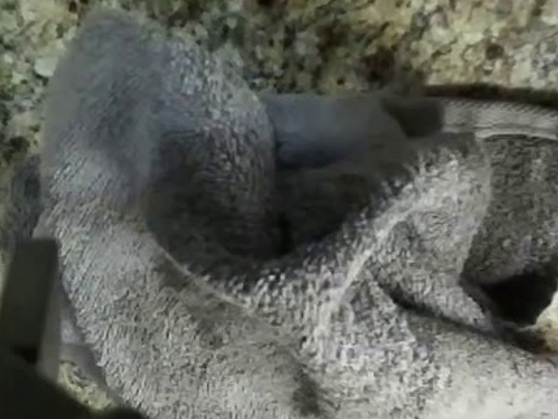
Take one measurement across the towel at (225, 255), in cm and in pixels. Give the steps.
Physical size: about 22.9 cm
Edges: (10, 212), (540, 318)
Size in the image = sqrt((540 - 10)^2 + (318 - 212)^2) = 540 px
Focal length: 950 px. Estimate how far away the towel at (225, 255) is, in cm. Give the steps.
Depth = focal length * physical size / size in the image = 950 * 22.9 / 540 = 40.3 cm
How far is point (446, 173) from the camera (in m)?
0.281
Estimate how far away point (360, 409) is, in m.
0.315
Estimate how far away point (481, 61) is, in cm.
37.1
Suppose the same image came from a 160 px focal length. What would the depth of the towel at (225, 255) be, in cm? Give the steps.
Depth = focal length * physical size / size in the image = 160 * 22.9 / 540 = 6.8 cm
